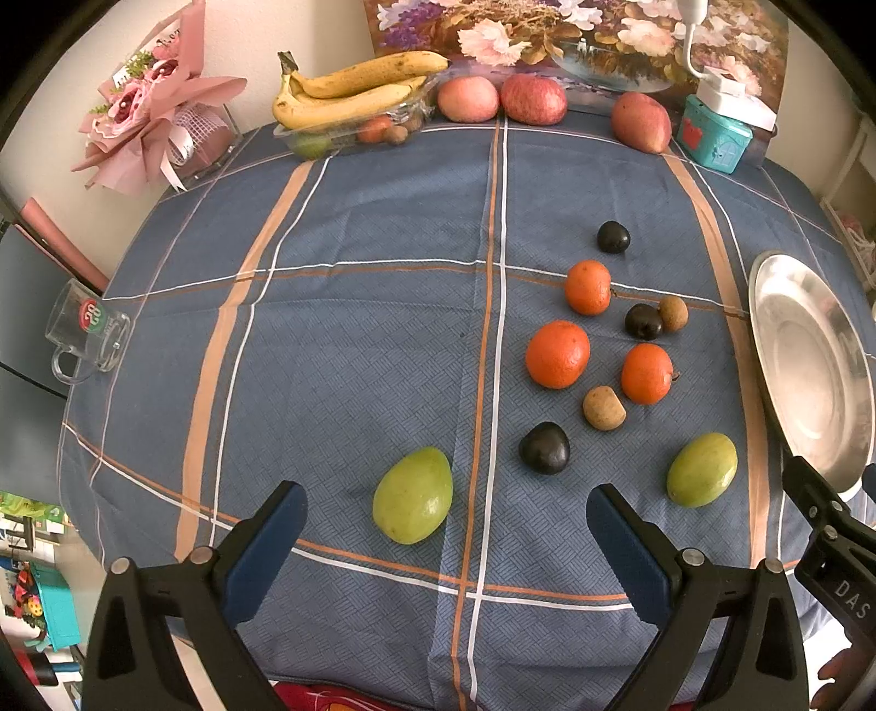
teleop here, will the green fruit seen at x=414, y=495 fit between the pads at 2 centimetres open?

No

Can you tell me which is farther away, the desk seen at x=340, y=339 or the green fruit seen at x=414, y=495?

desk

